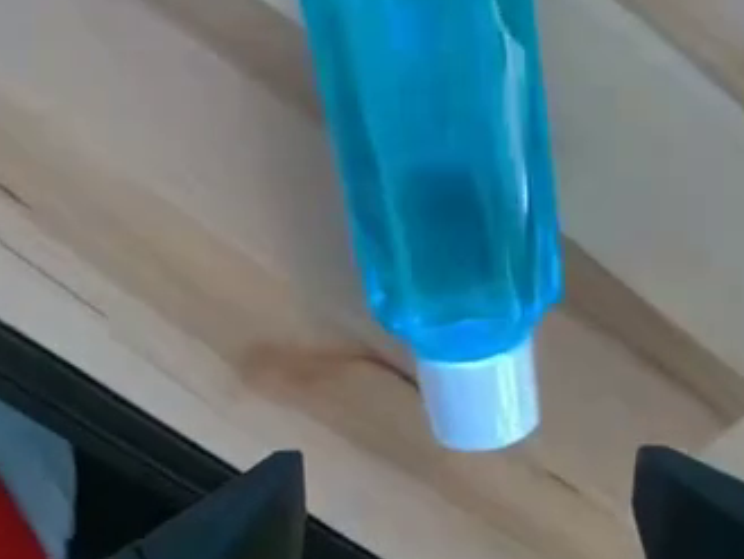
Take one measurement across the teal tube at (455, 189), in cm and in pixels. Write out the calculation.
Actual size ≈ 3.3 cm
Endpoints: (345, 202), (552, 178)
Size in the image = √((552 - 345)² + (202 - 178)²) = 208 px
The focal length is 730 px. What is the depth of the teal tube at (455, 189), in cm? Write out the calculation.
Depth = focal length × actual size / size in the image = 730 × 3.3 / 208 = 11.6 cm
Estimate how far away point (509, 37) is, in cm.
10.5
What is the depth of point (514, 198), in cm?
11.3
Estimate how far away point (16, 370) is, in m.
0.18
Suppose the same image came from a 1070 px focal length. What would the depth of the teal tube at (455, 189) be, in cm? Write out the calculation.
Depth = focal length × actual size / size in the image = 1070 × 3.3 / 208 = 17.0 cm
